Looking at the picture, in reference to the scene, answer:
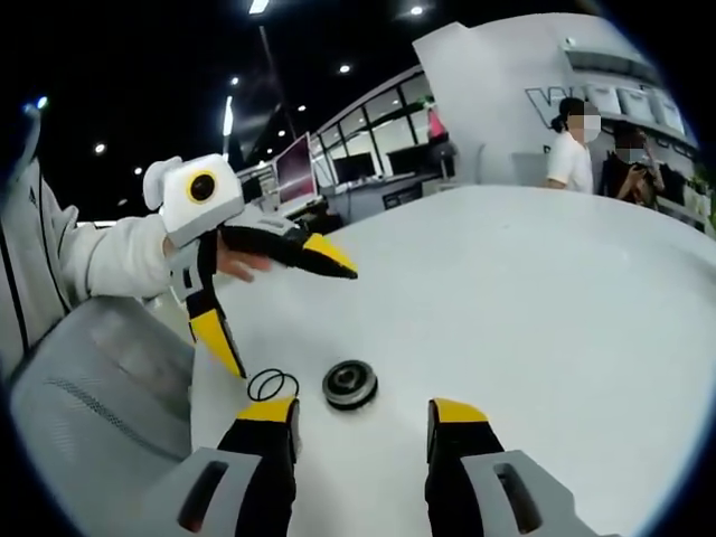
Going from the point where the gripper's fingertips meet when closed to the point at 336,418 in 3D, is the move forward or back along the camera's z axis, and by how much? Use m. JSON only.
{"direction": "forward", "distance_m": 0.032}

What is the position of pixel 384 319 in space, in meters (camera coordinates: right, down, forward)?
(0.025, 0.038, 0.256)

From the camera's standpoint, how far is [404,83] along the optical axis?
8.267 feet

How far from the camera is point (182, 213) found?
13.8cm

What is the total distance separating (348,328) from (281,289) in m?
0.215

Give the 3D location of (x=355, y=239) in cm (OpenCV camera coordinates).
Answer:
(-1.4, -11.2, 58.1)

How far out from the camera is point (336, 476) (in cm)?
11.4

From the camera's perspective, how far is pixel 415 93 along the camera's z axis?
2.533 m

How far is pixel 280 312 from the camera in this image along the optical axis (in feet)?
1.112

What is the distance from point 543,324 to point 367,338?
17.5 cm

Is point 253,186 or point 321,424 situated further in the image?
point 253,186

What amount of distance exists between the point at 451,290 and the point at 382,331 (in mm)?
101

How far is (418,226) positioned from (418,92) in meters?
3.351

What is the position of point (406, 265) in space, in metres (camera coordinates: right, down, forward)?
(0.071, -0.030, 0.363)

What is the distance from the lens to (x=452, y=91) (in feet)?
5.162

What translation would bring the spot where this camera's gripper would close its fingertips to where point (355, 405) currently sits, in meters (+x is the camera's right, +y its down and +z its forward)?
(-0.008, 0.024, 0.028)

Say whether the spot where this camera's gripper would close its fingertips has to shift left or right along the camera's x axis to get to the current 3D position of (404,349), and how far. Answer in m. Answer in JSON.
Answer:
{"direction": "right", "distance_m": 0.035}

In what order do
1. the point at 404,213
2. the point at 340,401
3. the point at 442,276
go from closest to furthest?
the point at 340,401 < the point at 442,276 < the point at 404,213

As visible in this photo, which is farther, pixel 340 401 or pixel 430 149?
pixel 430 149

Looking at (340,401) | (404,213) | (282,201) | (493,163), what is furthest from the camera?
(493,163)

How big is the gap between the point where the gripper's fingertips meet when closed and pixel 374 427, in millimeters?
41

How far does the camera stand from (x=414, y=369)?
18.2cm

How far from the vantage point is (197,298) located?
0.139 m

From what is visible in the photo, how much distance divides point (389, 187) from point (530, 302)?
2079mm

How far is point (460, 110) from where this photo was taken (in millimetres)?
1649

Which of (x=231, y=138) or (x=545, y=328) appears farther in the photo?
(x=231, y=138)

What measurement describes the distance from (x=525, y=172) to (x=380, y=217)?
102.5cm
